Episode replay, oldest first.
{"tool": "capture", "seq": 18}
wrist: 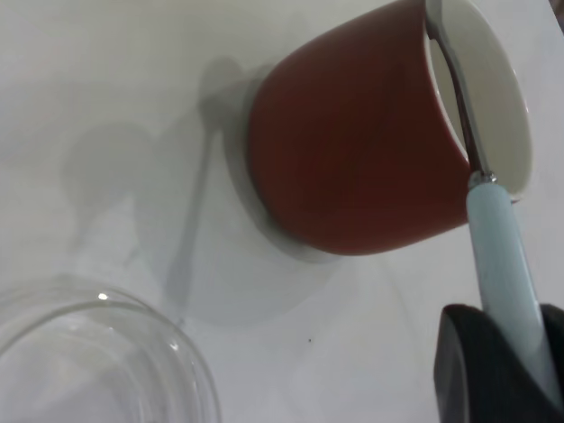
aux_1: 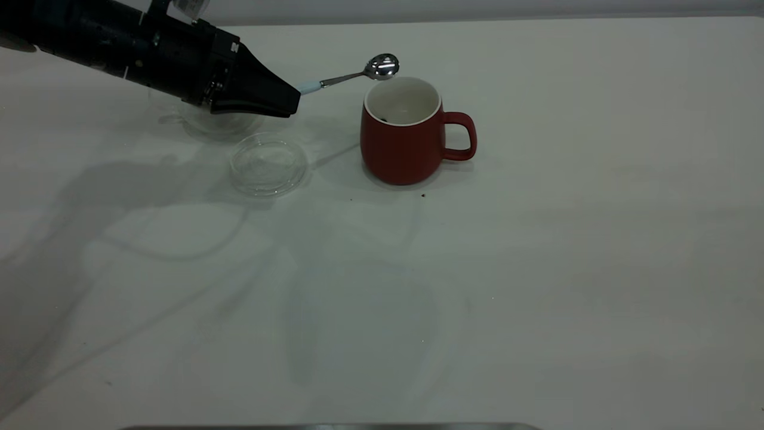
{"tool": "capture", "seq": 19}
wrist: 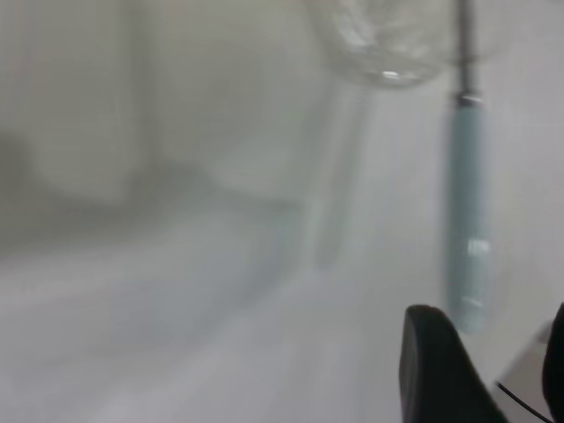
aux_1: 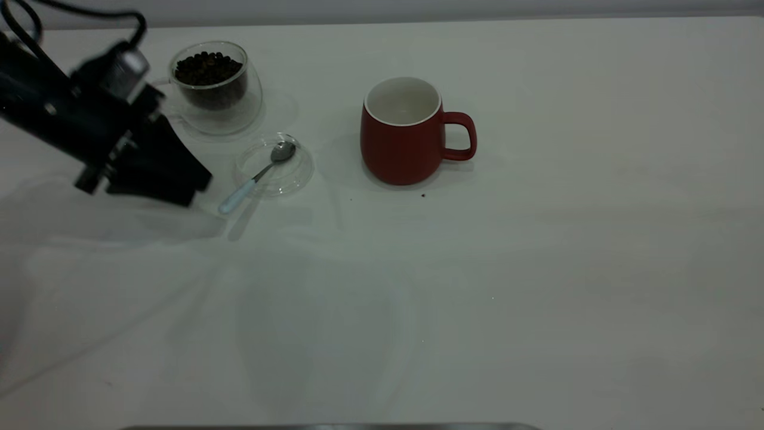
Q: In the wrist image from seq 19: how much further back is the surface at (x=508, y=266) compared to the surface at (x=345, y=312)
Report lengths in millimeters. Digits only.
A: 114
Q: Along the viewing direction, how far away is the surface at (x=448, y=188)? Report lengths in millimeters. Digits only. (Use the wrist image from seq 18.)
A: 178
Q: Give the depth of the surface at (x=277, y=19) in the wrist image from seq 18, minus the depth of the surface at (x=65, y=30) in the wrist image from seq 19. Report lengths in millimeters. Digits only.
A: 164
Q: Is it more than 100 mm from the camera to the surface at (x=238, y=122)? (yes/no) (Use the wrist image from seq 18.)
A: Yes
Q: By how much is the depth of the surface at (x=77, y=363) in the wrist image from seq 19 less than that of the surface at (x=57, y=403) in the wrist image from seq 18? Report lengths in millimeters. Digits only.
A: 28
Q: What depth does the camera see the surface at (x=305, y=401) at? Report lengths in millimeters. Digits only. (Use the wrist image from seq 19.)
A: 210
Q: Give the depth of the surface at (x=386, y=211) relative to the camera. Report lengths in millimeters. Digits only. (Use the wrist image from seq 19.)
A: 204
